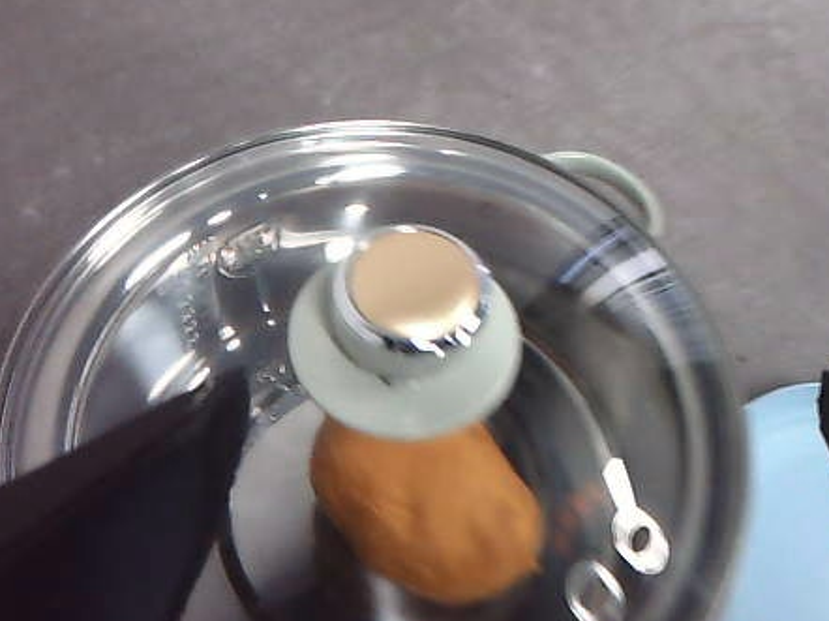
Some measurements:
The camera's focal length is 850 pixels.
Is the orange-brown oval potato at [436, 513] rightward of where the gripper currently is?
no

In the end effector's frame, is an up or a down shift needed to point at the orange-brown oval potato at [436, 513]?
down

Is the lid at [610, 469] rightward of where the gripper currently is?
yes

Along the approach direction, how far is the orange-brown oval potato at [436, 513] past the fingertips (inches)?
about 5.0 inches

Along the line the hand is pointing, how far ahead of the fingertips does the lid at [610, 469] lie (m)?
about 0.167 metres

